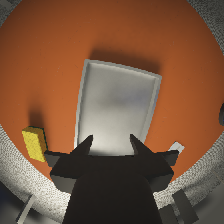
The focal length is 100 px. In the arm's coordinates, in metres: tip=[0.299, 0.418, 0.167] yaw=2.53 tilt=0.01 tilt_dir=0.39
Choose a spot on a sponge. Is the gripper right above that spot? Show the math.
Sponge: at (35, 142)
Where the gripper would land: (111, 118)
Offset right in the picture ≈ -0.187 m
Offset up in the picture ≈ -0.055 m
Picture right, in the arm's axes = (cos(yaw), sin(yaw)) = (cos(2.53), sin(2.53)) = (-0.819, 0.574)
Picture up, in the arm's axes = (-sin(yaw), cos(yaw)) = (-0.574, -0.819)
Move = offset right × picture right + offset up × picture up = -0.187 × (-0.819, 0.574) + (-0.055) × (-0.574, -0.819) = (0.185, -0.062) m
Goal = tip + move = (0.299, 0.418) + (0.185, -0.062) = (0.484, 0.356) m
Distance to move = √(0.185² + (-0.062)²) = 0.195 m
Lined up (within 0.02 m)? 0.195 ≥ 0.02, so no
